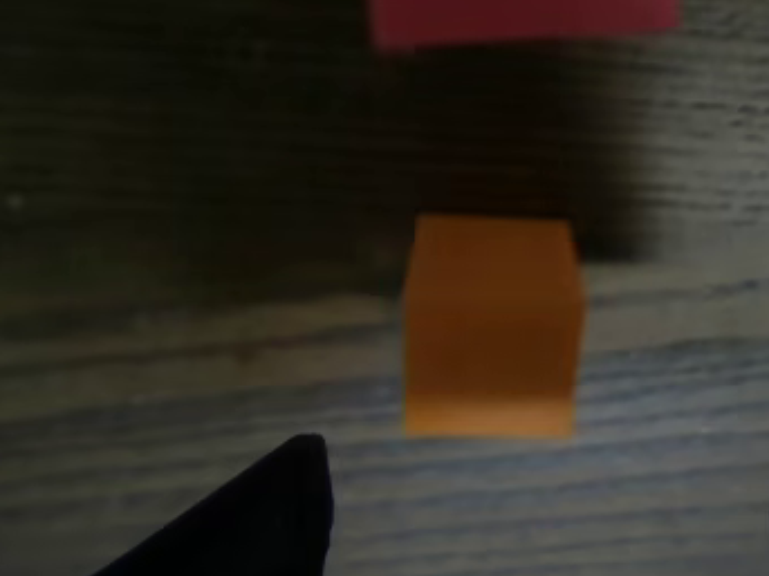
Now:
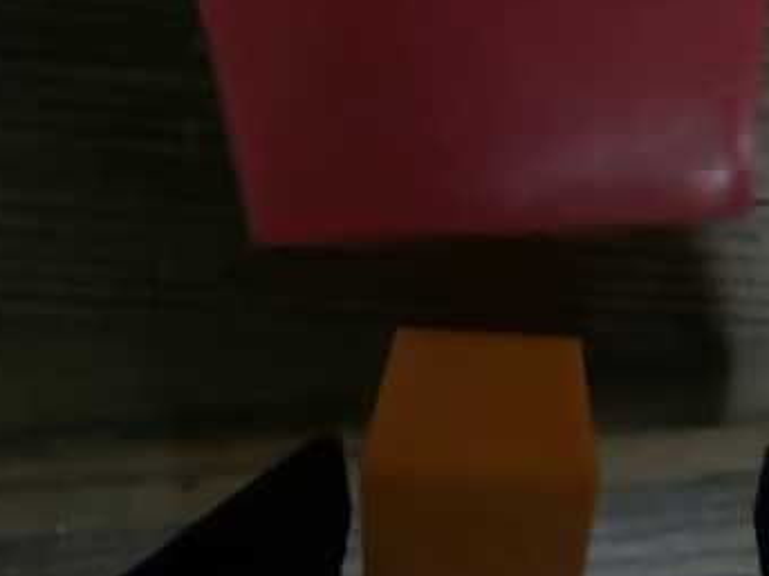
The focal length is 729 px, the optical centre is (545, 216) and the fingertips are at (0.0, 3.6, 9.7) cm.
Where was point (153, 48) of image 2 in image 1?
out of view
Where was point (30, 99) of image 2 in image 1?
[125, 24]
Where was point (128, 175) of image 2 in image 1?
[200, 87]
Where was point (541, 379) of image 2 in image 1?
[534, 244]
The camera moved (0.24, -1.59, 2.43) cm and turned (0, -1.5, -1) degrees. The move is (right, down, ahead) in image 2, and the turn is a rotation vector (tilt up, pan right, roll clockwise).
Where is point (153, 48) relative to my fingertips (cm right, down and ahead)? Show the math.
Same point in image 1: out of view, so can't triangulate
Estimated depth ≈ 8.4 cm
Right of the camera = (x − centre x) × depth ÷ focal length = (153 − 545) × 8.4 ÷ 729 = -4.5 cm
Down from the camera = (y − centre y) × depth ÷ focal length = (48 − 216) × 8.4 ÷ 729 = -1.9 cm
From the fingertips = (right, down, depth) − fingertips = (-4.5, -1.9, 8.4) − (0.0, 3.6, 9.7) = (-4.5, -5.5, -1.3) cm
Between the fingers? no
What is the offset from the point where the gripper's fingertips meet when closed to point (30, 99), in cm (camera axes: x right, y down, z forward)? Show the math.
Same point in image 1: (125, 24)
Lens distortion: small
Without the rotation = (125, 24) rotated by (0, 1.5, 1) degrees = (153, 20)
Disparity in x = 153 − 30 = 123 px
Pixels from centre = 153 − 545 = -392 px
Depth = (focal length × move right − pixels from centre × move ahead) ÷ disparity = (729 × 0.24 − (-392) × 2.43) ÷ 123 = (174.96 − (-952.56)) ÷ 123 = 1127.52 ÷ 123 = 9.2 cm
Right of the camera = (x − centre x) × depth ÷ focal length = (30 − 545) × 9.2 ÷ 729 = -6.5 cm
Down from the camera = (y − centre y) × depth ÷ focal length = (99 − 216) × 9.2 ÷ 729 = -1.5 cm
From the fingertips = (right, down, depth) − fingertips = (-6.5, -1.5, 9.2) − (0.0, 3.6, 9.7) = (-6.5, -5.1, -0.5) cm
Between the fingers? no
